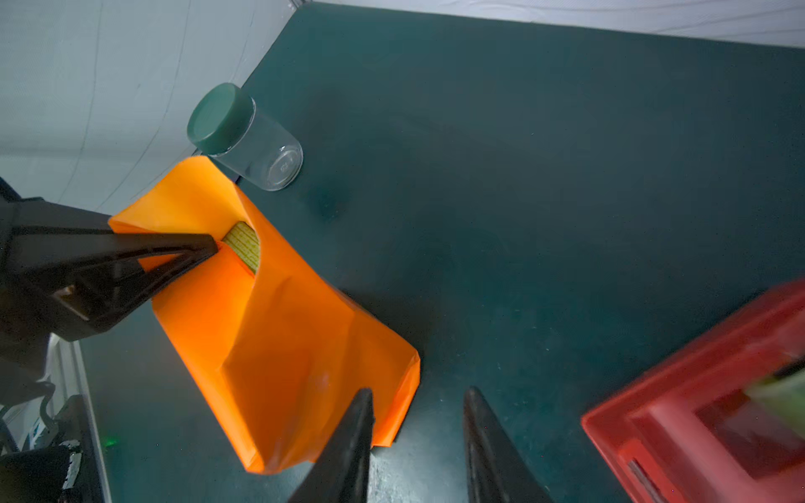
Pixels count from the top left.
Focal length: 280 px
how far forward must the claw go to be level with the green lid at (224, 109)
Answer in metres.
0.293 metres

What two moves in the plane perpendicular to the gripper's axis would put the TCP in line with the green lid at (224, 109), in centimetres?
left 21.3 centimetres; up 7.5 centimetres

